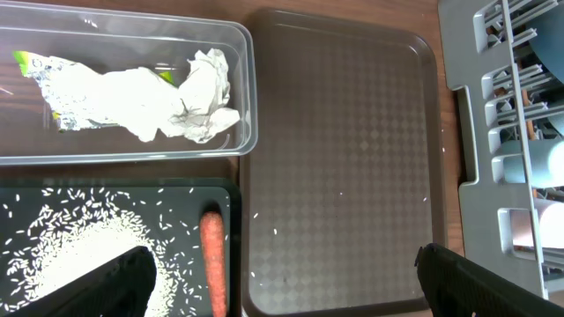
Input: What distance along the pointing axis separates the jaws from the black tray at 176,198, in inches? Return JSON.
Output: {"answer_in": 8.3}
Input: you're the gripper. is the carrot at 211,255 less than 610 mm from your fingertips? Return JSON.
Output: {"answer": true}
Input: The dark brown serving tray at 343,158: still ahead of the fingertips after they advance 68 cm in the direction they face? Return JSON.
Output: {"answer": false}
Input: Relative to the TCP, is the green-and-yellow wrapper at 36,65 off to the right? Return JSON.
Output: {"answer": false}
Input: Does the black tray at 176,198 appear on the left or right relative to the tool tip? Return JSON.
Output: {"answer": "left"}
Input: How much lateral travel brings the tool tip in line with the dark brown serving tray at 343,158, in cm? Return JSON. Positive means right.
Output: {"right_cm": 8.4}
